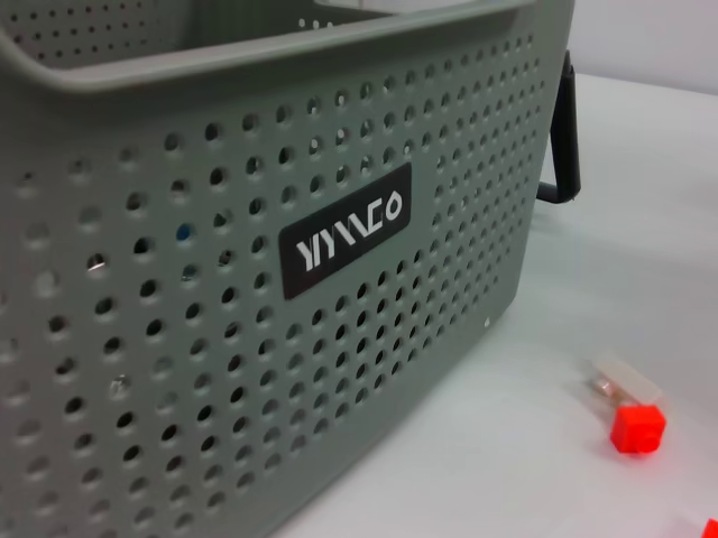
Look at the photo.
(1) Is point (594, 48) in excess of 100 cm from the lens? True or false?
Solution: false
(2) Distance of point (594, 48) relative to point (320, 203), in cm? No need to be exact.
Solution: It comes to 76 cm.
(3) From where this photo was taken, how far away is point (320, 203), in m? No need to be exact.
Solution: It's roughly 0.18 m from the lens.
